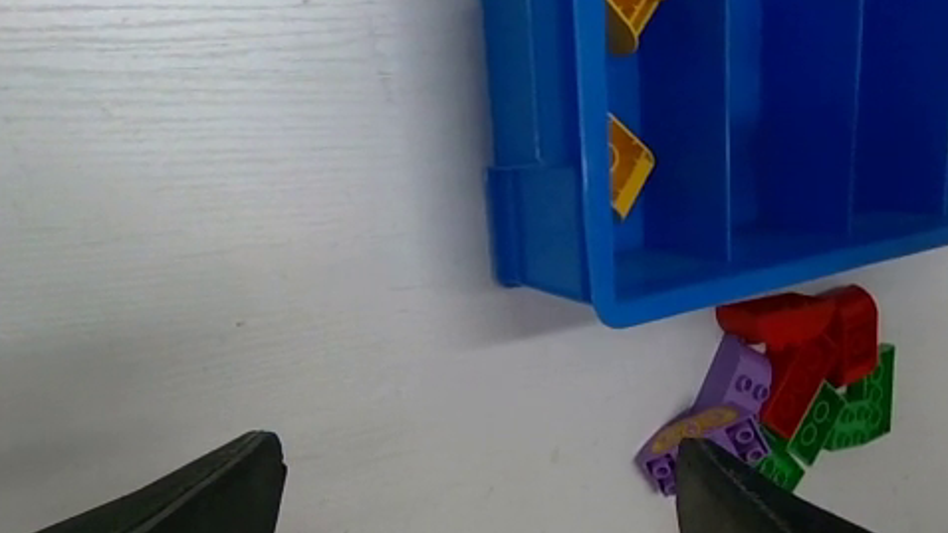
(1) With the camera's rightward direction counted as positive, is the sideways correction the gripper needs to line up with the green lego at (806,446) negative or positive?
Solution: Positive
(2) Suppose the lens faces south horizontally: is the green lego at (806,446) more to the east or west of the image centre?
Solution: West
